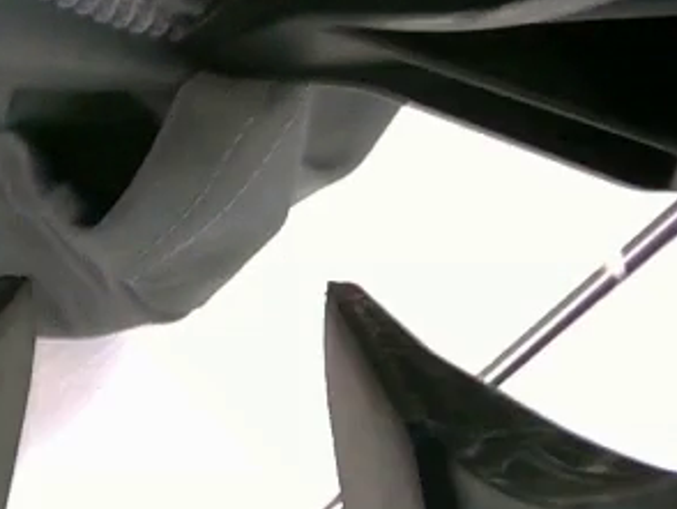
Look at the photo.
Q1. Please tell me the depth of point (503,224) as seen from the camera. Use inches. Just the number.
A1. 11.3

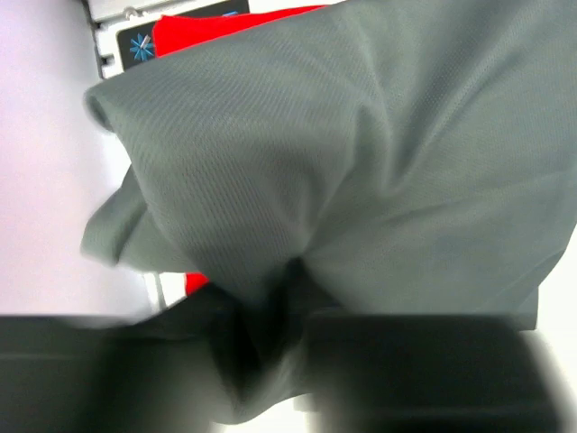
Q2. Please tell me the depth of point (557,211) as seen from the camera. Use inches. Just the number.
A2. 8.1

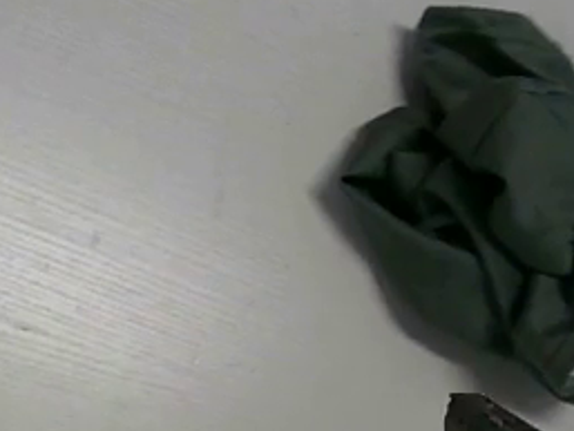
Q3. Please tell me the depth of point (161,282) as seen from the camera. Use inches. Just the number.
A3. 16.1

